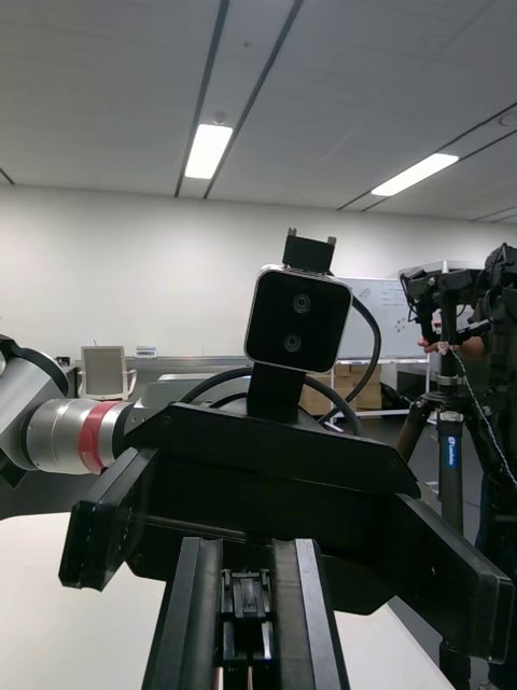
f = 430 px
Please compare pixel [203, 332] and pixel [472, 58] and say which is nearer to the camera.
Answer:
pixel [472, 58]
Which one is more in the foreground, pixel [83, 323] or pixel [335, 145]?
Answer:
pixel [335, 145]
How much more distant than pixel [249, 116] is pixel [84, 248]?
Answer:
approx. 4.7 feet
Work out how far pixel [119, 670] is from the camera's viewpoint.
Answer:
approx. 1.7 feet
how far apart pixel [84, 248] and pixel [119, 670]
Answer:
approx. 15.7 feet
